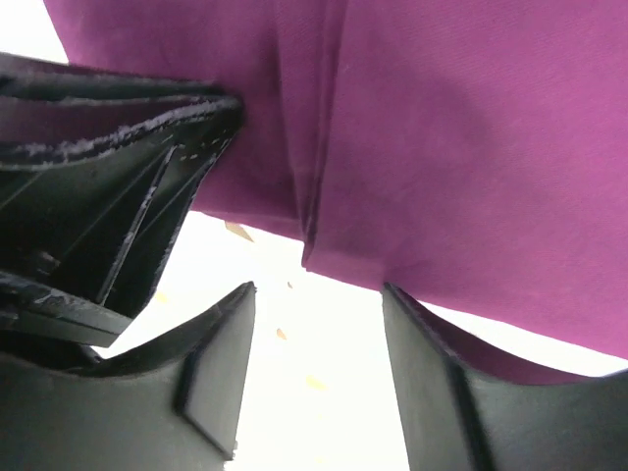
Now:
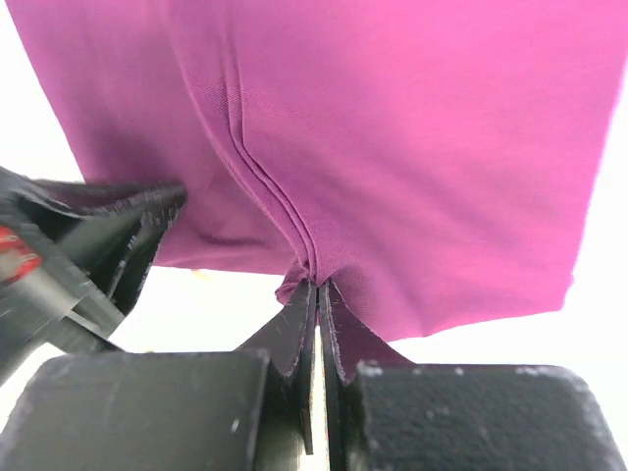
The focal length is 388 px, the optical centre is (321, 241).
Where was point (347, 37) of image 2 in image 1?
out of view
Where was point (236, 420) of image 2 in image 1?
on the gripper
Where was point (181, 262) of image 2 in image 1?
[215, 205]
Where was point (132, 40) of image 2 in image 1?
out of view
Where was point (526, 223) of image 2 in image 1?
out of view
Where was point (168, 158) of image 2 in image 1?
[215, 31]
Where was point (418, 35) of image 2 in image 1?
out of view
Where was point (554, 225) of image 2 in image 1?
out of view
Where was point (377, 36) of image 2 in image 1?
out of view
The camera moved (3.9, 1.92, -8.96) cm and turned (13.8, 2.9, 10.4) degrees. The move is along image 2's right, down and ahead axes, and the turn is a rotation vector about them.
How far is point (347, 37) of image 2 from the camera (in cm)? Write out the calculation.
In image 1: out of view, so can't triangulate
Estimated depth ~ 15.8 cm
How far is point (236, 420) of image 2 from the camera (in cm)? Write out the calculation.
In image 1: it moves with the camera, so can't triangulate
Estimated depth ~ 3.0 cm
